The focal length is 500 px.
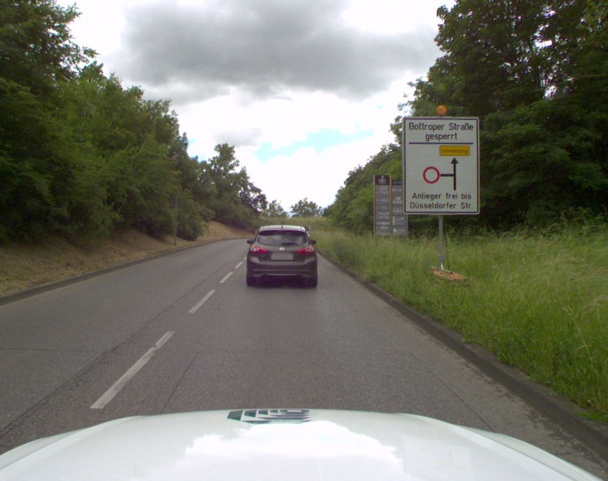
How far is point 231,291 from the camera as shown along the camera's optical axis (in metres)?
11.3

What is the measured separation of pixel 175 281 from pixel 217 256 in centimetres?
1036

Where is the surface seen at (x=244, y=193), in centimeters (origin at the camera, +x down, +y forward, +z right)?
(-675, 7238, -896)

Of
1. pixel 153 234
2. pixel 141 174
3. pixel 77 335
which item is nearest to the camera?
pixel 77 335

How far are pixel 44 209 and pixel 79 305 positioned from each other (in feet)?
25.4

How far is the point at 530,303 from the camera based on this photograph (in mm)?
5112

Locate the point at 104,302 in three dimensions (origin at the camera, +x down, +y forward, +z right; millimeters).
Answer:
(1199, 9641, -3970)

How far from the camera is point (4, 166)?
1337 cm

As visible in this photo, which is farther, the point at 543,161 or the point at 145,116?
the point at 145,116

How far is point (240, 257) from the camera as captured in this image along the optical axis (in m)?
23.2

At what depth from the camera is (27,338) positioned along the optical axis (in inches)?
257

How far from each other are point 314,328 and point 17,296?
241 inches

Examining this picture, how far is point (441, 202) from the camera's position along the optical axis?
10.7m

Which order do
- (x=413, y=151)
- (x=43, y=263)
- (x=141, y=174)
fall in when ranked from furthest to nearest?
(x=141, y=174), (x=43, y=263), (x=413, y=151)

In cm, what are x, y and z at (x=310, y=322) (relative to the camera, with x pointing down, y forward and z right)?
(125, 793, 5)

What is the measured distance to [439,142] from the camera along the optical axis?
10.7 m

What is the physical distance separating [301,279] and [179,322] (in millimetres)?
5191

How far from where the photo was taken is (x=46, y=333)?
6867mm

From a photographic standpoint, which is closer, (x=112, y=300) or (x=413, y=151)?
(x=112, y=300)

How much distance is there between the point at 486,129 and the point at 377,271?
9808 mm

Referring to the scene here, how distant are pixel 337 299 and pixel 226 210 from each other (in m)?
50.5

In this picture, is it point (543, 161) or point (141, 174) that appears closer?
point (543, 161)

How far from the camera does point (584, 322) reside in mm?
4485
